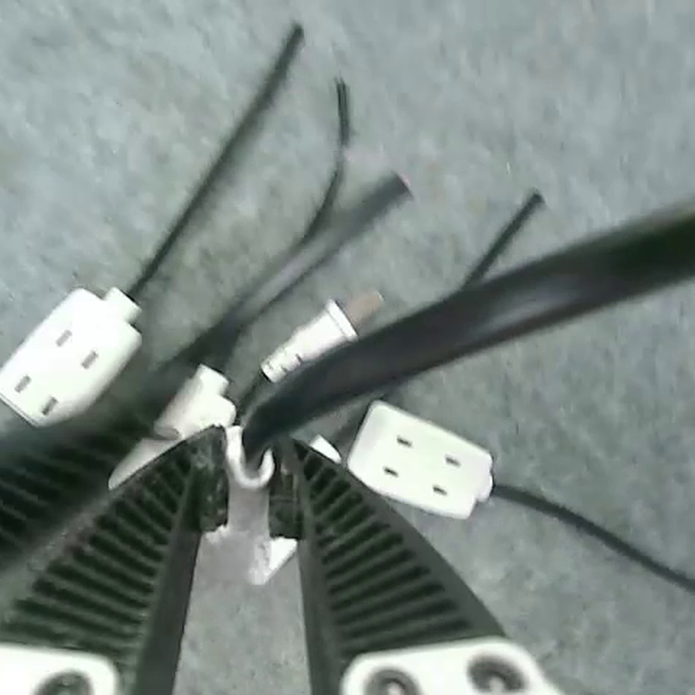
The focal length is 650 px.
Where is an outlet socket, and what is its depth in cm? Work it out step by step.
Pixel: (67, 355)
Opposite edges: (18, 414), (126, 297)
Span in pixels = √((126 - 18)² + (414 - 297)²) = 159 px
Physical span ≈ 5.6 cm
Distance = focal length · physical span / span in pixels = 650 · 5.6 / 159 = 22.9 cm
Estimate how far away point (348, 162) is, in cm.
26.5
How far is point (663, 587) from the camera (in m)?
0.272
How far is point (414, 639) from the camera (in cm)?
8.3
